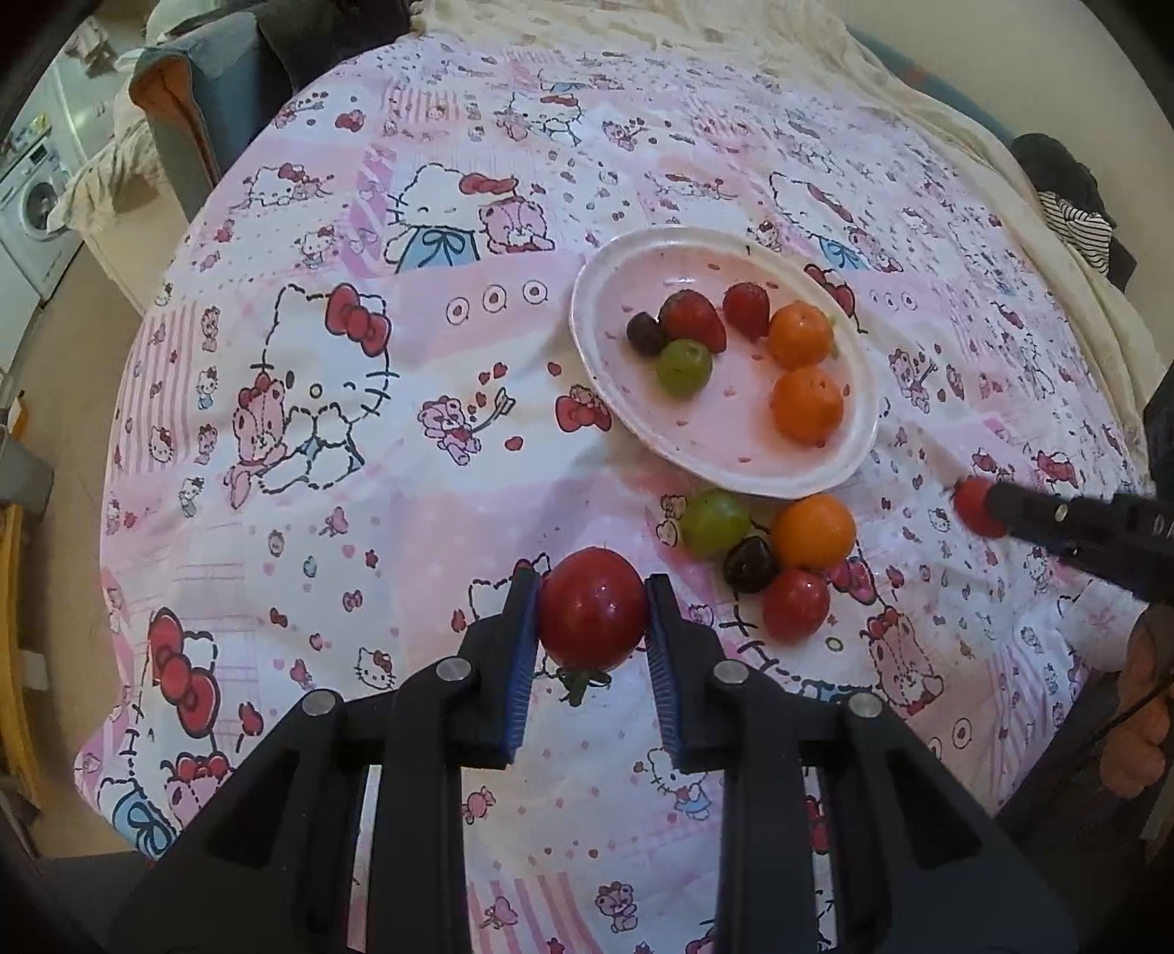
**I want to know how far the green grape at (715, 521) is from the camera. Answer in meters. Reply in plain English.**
The range from the camera to the green grape at (715, 521) is 0.195 m.

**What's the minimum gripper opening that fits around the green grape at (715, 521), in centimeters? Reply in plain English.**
The green grape at (715, 521) measures 3.1 cm across.

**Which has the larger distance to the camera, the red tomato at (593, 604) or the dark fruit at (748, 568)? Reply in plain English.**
Of the red tomato at (593, 604) and the dark fruit at (748, 568), the camera is farther from the dark fruit.

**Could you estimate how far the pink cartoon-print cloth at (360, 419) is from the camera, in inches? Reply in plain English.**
The distance from the camera to the pink cartoon-print cloth at (360, 419) is 8.1 in.

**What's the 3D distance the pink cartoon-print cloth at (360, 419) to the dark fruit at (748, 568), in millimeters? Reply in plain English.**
The vector from the pink cartoon-print cloth at (360, 419) to the dark fruit at (748, 568) has a length of 199 mm.

